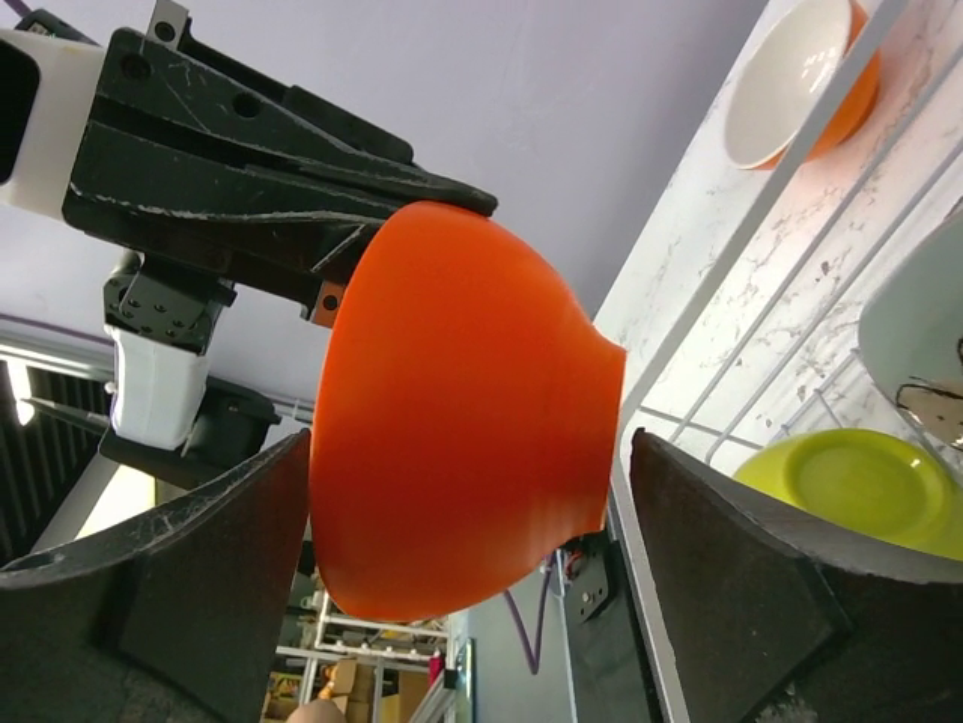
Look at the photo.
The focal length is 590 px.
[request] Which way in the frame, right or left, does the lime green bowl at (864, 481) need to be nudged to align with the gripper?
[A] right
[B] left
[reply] B
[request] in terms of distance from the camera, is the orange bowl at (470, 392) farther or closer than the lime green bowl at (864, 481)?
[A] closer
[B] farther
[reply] A
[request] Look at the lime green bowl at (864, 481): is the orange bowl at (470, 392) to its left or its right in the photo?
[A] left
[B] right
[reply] A
